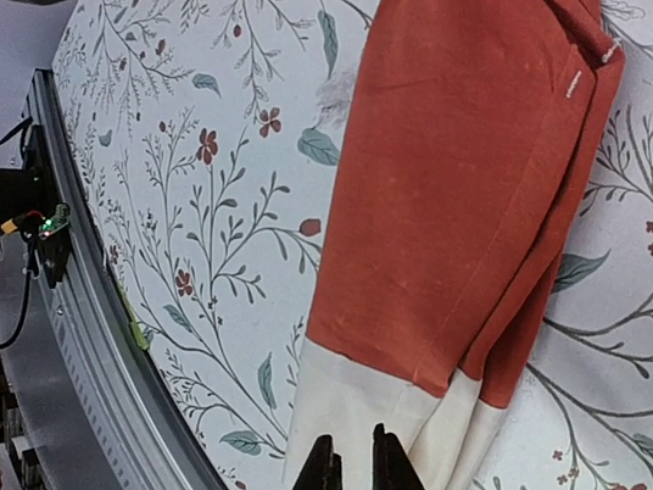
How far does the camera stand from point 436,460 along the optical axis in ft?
0.420

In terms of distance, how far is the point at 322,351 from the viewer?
149 millimetres

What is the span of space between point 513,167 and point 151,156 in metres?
0.216

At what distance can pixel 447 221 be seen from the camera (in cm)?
12.3

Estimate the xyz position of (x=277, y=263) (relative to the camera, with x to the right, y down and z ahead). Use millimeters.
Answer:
(-22, 8, 184)

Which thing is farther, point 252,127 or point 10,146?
point 10,146

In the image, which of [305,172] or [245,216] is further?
[245,216]

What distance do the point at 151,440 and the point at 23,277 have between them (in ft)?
1.134

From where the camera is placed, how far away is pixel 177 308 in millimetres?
232

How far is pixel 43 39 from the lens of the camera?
43.1cm

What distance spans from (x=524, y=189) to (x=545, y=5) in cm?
6.0

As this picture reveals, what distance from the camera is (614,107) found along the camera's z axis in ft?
0.339

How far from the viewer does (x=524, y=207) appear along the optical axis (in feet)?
0.357

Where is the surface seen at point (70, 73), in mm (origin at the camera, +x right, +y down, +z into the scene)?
(-271, -176, 353)

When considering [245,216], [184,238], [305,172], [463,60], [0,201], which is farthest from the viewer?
[0,201]

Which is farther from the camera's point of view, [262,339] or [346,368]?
[262,339]

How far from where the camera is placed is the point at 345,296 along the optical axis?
0.469 ft

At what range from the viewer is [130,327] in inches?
11.33

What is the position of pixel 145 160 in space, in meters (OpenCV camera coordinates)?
(-0.118, -0.054, 0.250)

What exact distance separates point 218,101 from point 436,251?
14.5 centimetres

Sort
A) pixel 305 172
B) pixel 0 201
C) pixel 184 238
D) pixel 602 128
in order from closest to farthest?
pixel 602 128, pixel 305 172, pixel 184 238, pixel 0 201

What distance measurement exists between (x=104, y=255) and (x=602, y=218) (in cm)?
32.8

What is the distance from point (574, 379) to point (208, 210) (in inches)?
7.20
